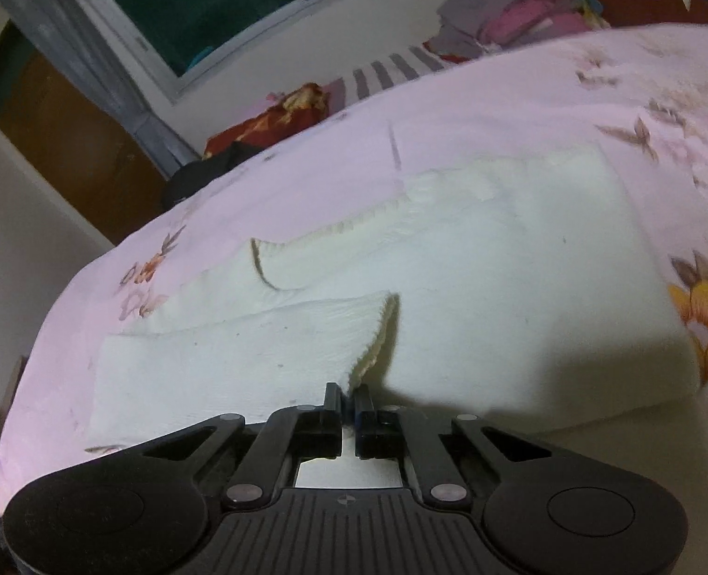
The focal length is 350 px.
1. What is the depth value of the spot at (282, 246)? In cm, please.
roughly 28.0 cm
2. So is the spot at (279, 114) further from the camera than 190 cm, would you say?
nope
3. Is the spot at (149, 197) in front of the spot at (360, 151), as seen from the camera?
nope
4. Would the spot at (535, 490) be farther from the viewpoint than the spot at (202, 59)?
nope
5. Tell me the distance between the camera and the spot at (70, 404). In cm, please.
roughly 32.0 cm
